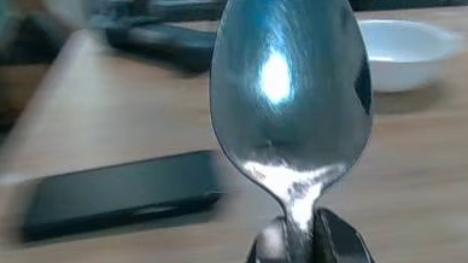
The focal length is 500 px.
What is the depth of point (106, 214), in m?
0.33
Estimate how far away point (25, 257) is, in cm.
31.0
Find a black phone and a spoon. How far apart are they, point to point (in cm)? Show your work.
Black phone: at (185, 186), depth ≈ 35.0 cm
Spoon: at (288, 74), depth ≈ 11.9 cm
Gap across the image ≈ 7.1 cm
Depth gap = 35.0 − 11.9 = 23.1 cm
Distance = √(gap across the image² + depth gap²) = √(7.1² + 23.1²) = 24.2 cm
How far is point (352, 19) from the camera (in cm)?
12.7
